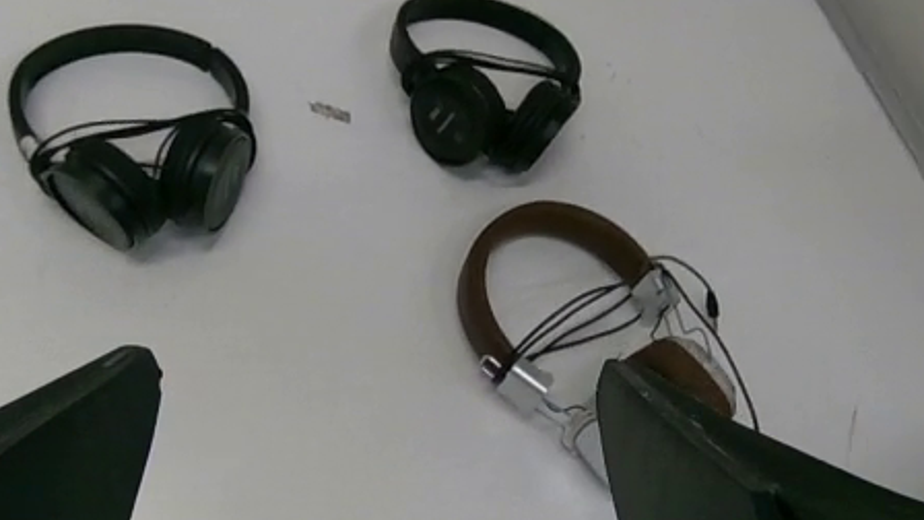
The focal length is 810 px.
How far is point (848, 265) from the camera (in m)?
0.67
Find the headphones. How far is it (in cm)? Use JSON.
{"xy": [120, 197], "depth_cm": 44.4}
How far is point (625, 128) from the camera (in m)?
0.66
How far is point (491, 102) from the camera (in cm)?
54.9
